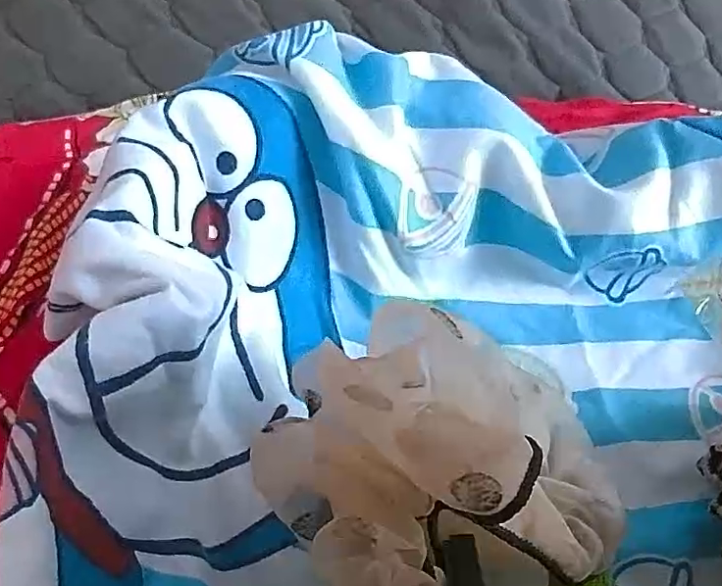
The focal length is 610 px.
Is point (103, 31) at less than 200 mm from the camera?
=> No
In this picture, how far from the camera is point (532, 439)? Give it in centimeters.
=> 11.2 cm
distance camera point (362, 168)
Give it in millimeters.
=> 192 mm
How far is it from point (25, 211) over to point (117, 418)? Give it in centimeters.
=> 19.2 cm
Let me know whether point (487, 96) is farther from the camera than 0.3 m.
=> No
